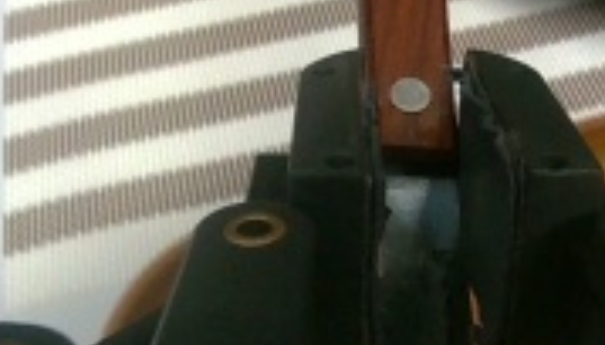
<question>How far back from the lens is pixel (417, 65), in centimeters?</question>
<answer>9.6cm or so.</answer>
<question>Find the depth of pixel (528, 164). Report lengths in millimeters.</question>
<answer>I'd say 74mm.</answer>
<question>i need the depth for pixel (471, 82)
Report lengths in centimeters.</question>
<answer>Somewhere near 9.0cm.</answer>
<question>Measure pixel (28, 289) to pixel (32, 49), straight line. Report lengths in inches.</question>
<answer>approx 2.9in</answer>
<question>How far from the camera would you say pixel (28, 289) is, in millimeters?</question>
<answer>I'd estimate 179mm.</answer>
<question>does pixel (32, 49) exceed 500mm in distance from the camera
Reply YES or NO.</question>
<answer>NO</answer>
